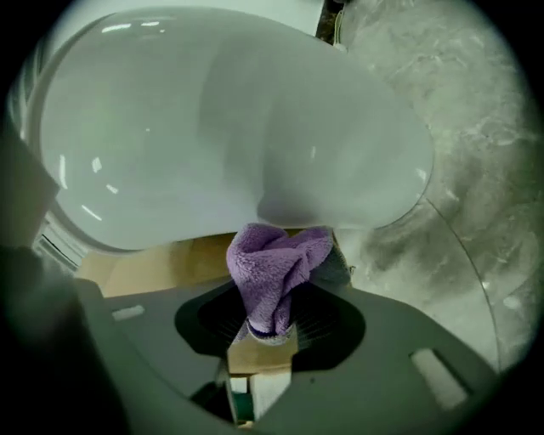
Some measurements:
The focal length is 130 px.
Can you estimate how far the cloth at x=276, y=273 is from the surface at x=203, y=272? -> 0.205 metres
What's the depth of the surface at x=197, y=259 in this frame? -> 0.226 metres
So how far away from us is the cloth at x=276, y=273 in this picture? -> 0.073 metres
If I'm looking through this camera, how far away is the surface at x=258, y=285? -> 0.073 metres
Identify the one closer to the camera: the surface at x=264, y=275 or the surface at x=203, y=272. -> the surface at x=264, y=275
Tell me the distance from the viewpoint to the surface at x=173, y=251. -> 0.225 metres
